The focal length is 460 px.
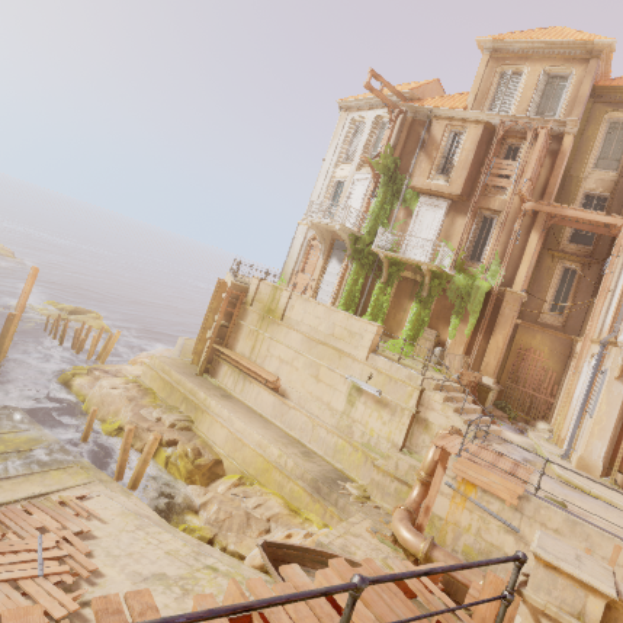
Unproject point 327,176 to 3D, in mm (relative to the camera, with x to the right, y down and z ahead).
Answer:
(1059, -8773, 29252)

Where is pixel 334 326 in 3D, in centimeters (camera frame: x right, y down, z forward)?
(103, 55, 2018)

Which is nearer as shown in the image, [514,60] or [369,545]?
[369,545]

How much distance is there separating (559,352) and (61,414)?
23.6 m

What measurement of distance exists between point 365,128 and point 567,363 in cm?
1710

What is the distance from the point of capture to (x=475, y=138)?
74.2ft

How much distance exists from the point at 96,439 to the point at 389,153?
2037cm

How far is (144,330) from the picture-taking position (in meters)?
46.9

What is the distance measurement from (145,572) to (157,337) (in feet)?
116

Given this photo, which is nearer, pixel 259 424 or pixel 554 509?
pixel 554 509

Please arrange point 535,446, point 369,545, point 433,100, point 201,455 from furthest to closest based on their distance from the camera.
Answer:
1. point 433,100
2. point 201,455
3. point 535,446
4. point 369,545

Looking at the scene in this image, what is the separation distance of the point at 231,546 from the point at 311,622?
12851mm

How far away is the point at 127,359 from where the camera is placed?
3589 cm

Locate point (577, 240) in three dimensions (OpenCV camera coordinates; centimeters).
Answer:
(1302, -353, 2219)

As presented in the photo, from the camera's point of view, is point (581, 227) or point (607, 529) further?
point (581, 227)

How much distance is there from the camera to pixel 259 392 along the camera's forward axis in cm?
2192

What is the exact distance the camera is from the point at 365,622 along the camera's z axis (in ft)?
13.6

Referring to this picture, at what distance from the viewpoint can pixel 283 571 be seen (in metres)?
4.40

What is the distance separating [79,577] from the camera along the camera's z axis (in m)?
12.0

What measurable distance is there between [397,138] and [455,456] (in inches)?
724

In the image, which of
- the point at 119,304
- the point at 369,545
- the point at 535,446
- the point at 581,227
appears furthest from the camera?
the point at 119,304

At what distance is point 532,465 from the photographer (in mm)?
15066

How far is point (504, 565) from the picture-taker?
1191 cm
